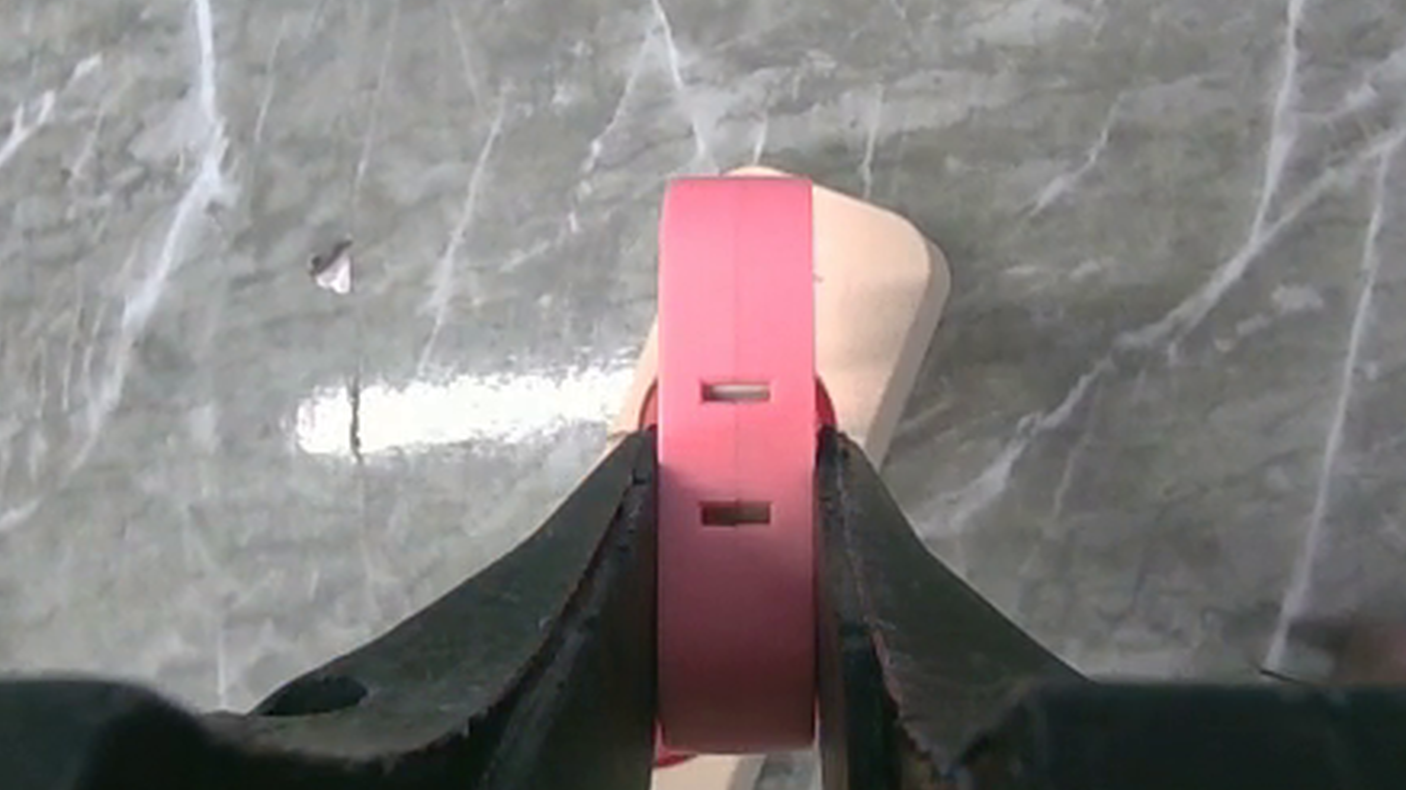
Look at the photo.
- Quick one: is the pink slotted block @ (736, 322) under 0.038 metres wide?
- Yes.
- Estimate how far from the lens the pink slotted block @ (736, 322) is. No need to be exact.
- Close to 5 inches.
